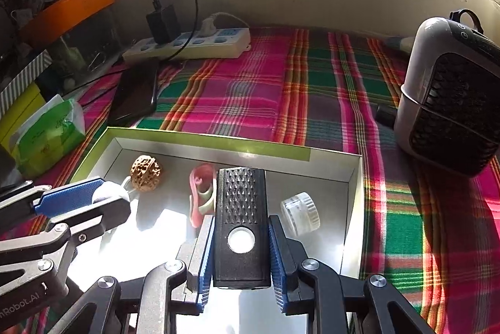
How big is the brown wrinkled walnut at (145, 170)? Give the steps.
Real size ≈ 3.2 cm
Opposite edges: (141, 192), (149, 155)
Size in the image = √((149 − 141)² + (192 − 155)²) = 38 px
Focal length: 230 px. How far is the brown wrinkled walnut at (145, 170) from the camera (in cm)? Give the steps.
Distance from the camera = focal length × real size ÷ size in the image = 230 × 3.2 ÷ 38 = 19.4 cm
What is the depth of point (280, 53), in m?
0.316
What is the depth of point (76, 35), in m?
0.347
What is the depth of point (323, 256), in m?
0.139
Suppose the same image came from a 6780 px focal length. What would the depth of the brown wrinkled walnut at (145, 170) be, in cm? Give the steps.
Distance from the camera = focal length × real size ÷ size in the image = 6780 × 3.2 ÷ 38 = 570.9 cm
